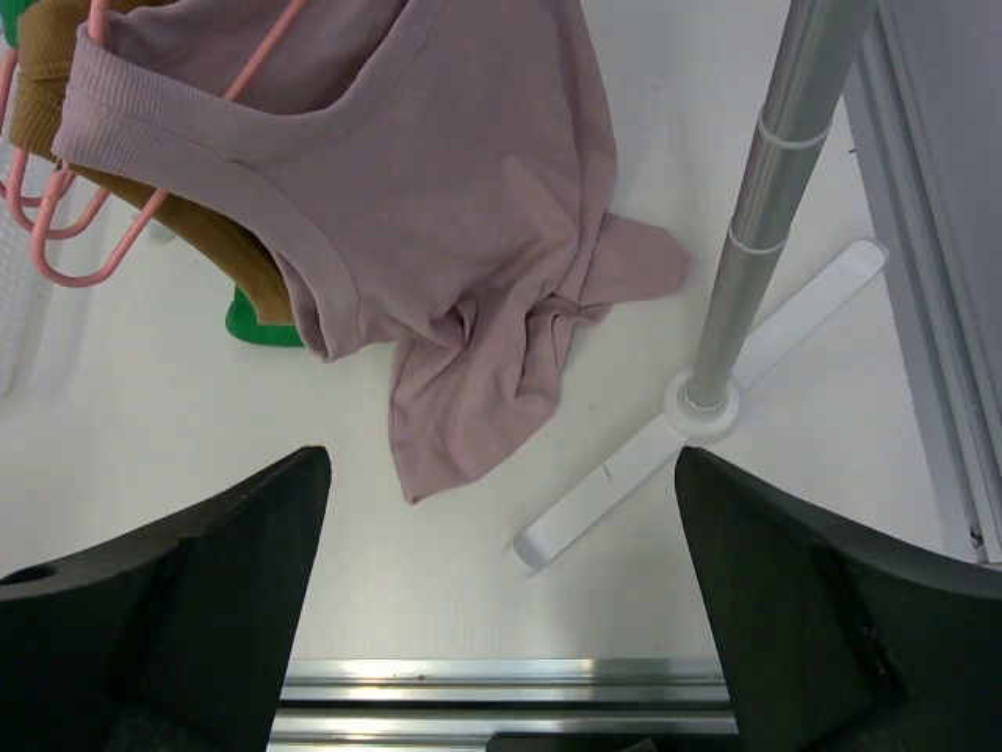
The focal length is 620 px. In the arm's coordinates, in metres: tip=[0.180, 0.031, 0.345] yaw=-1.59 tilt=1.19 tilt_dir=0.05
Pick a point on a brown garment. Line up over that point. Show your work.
Brown garment: pixel (47, 27)
Where the gripper would land: (580, 543)
Offset right in the image ~ -0.161 m
Offset up in the image ~ 0.159 m
Image right, in the arm's axes = (cos(yaw), sin(yaw)) = (cos(-1.59), sin(-1.59)) = (-0.019, -1.000)
Image up, in the arm's axes = (-sin(yaw), cos(yaw)) = (1.000, -0.019)
Move = offset right * image right + offset up * image up = -0.161 * (-0.019, -1.000) + 0.159 * (1.000, -0.019) = (0.162, 0.158) m
Goal = tip + move = (0.180, 0.031) + (0.162, 0.158) = (0.342, 0.189) m
Distance to move = sqrt(0.162**2 + 0.158**2) = 0.226 m
Already lined up (within 0.02 m)? 0.226 >= 0.02, so no
